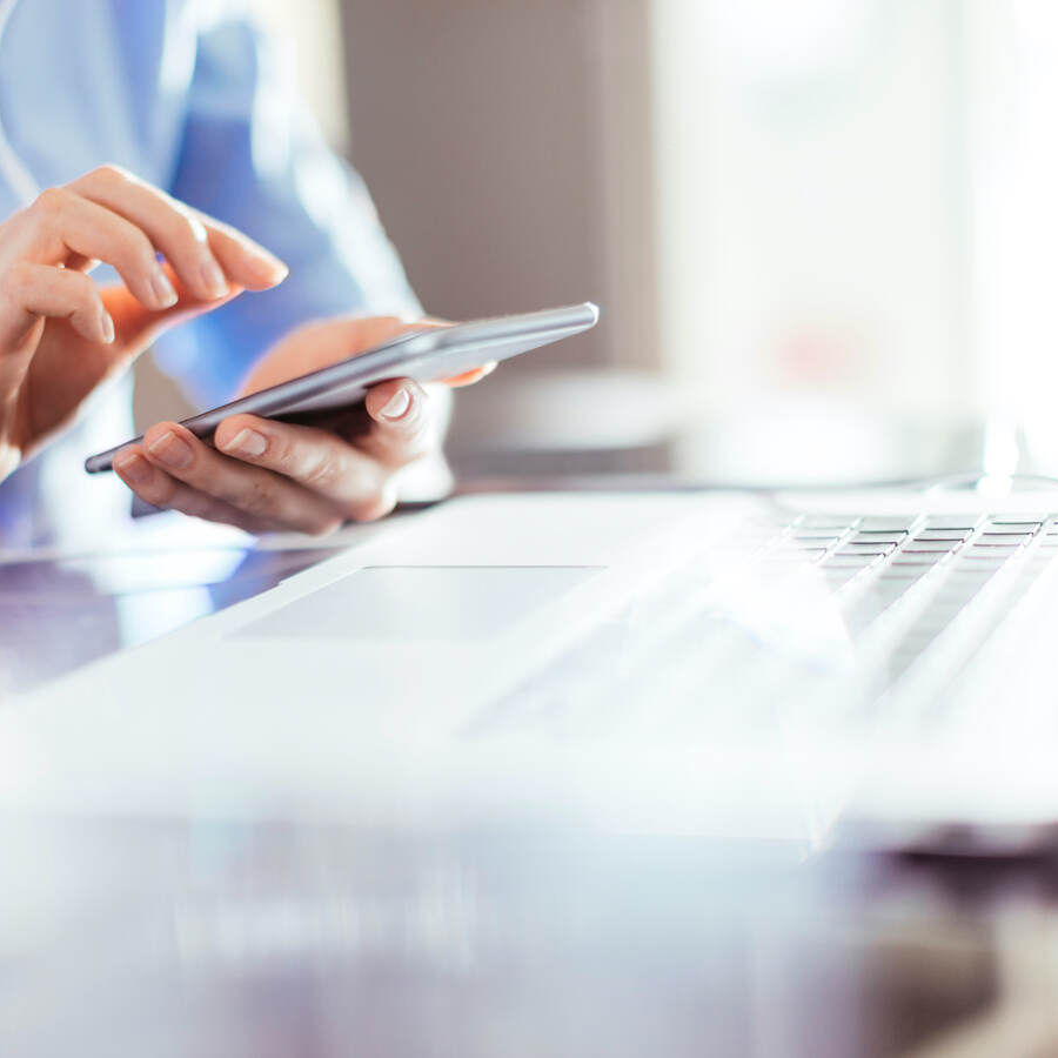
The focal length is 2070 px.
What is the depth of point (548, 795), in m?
0.40
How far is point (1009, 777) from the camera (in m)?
0.38
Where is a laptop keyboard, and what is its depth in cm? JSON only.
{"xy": [862, 581], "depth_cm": 51.6}
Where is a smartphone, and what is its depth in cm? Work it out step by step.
Location: (393, 361)
Opposite edges: (84, 463), (596, 306)
Span in pixels = √((596 − 84)² + (463 − 306)²) = 536 px
Physical span ≈ 14.5 cm
Distance from the camera = focal length × physical span ÷ span in pixels = 2070 × 14.5 ÷ 536 = 56.0 cm
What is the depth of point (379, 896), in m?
0.40
